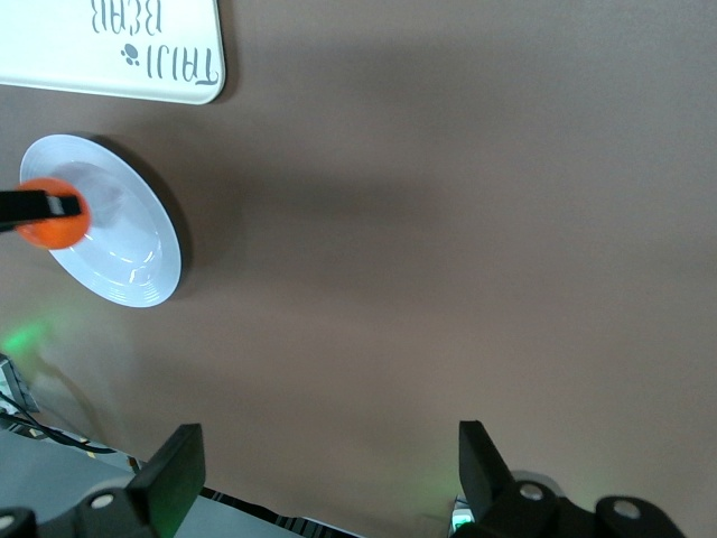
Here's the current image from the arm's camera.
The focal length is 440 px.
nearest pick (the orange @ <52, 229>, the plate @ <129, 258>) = the orange
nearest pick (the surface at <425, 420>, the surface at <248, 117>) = the surface at <248, 117>
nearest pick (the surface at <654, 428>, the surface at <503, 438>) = the surface at <654, 428>
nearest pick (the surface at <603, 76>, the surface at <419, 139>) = the surface at <603, 76>
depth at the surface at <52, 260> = 62.0 centimetres
